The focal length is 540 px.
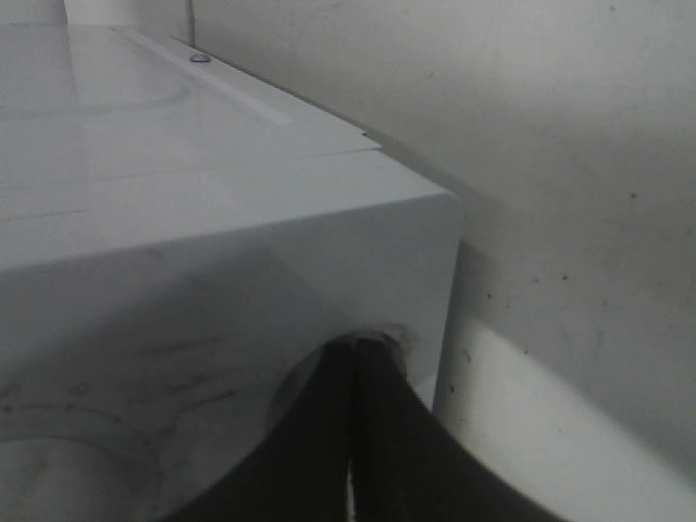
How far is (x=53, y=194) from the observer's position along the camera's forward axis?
9.5 cm

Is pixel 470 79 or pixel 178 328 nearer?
pixel 178 328

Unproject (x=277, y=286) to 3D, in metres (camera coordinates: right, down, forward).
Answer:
(-0.013, 0.008, 0.099)

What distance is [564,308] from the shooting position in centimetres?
12.1

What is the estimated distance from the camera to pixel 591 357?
0.385 feet

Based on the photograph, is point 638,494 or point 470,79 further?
point 470,79

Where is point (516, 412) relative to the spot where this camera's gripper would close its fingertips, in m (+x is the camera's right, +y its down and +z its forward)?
(0.043, 0.013, 0.019)

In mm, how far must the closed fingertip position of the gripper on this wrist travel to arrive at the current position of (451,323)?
47

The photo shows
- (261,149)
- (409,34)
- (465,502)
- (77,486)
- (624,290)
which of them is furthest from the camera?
(409,34)

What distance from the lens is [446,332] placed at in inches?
6.26

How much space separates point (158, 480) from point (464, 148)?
101mm

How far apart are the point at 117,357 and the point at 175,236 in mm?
21

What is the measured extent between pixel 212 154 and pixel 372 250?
43 millimetres

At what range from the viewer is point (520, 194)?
0.414ft

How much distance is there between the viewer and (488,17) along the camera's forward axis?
126 millimetres

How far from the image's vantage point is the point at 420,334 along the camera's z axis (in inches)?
4.95

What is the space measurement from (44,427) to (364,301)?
59mm

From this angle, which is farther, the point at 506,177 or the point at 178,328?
the point at 506,177

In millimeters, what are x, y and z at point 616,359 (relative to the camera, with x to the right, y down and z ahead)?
(55, 24, 112)

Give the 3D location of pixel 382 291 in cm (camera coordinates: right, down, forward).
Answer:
(0.7, 1.1, 11.4)

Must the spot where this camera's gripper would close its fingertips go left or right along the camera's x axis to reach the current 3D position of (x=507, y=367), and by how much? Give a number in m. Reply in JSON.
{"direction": "right", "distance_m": 0.041}

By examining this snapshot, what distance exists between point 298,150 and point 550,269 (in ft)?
0.21

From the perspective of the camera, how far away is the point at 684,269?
0.319 ft

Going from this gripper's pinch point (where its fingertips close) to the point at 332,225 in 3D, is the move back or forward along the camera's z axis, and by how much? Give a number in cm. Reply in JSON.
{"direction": "back", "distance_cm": 2.0}

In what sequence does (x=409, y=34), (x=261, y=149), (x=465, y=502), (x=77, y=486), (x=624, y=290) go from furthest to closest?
(x=409, y=34) → (x=261, y=149) → (x=624, y=290) → (x=77, y=486) → (x=465, y=502)

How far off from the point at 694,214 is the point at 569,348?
0.134ft

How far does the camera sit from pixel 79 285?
8.0cm
